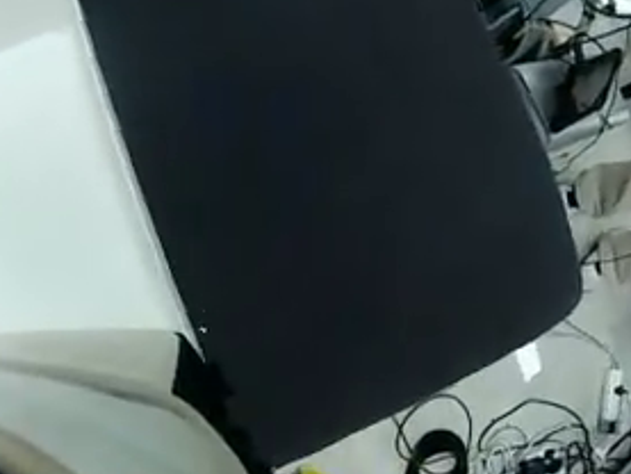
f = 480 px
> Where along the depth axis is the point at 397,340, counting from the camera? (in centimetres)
Looks like 37.7 centimetres.
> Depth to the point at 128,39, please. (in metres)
0.359 metres from the camera.
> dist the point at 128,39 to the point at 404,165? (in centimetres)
Just about 25.6 centimetres.
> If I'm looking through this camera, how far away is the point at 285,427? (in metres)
It's 0.339 metres away.
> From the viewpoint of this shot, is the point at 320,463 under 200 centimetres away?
Yes.
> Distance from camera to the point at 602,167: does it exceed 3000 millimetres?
No.
